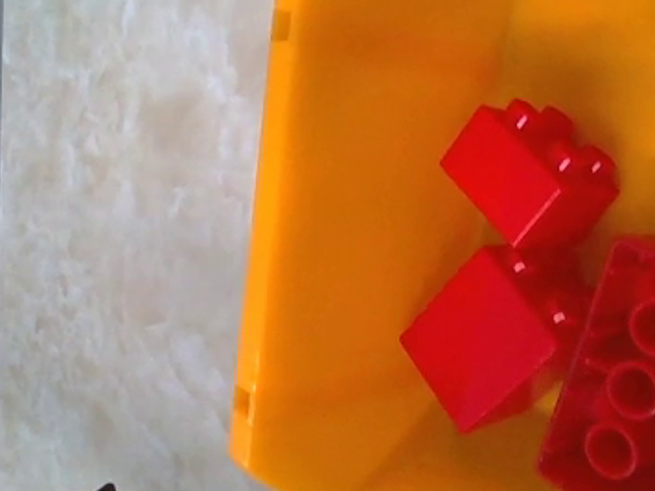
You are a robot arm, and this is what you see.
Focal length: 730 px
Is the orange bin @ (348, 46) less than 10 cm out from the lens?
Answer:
nope
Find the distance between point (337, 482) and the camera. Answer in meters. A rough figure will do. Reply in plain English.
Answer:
From the lens, point (337, 482) is about 0.20 m away.
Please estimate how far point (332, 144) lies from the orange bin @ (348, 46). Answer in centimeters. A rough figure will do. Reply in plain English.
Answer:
The distance from point (332, 144) to the orange bin @ (348, 46) is 2 cm.
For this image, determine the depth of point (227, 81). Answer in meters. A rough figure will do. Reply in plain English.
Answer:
The estimated depth of point (227, 81) from the camera is 0.31 m.
